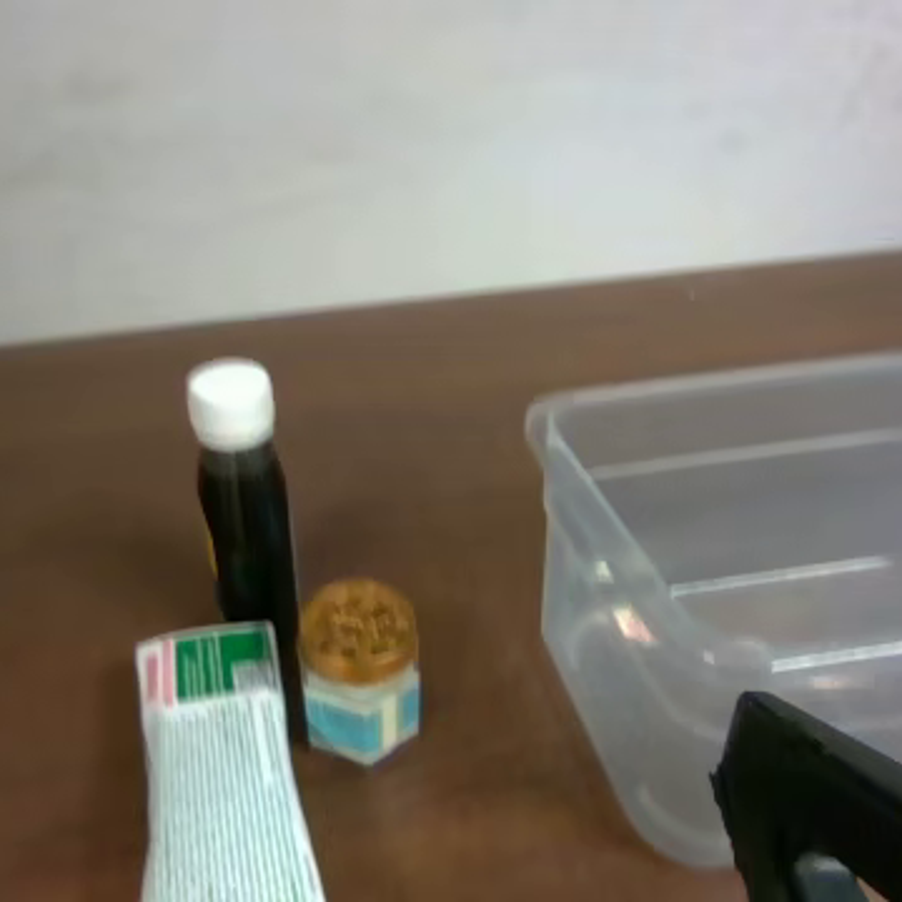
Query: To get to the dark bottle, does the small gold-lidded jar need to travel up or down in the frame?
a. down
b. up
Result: b
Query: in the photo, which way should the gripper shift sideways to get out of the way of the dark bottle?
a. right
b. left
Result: a
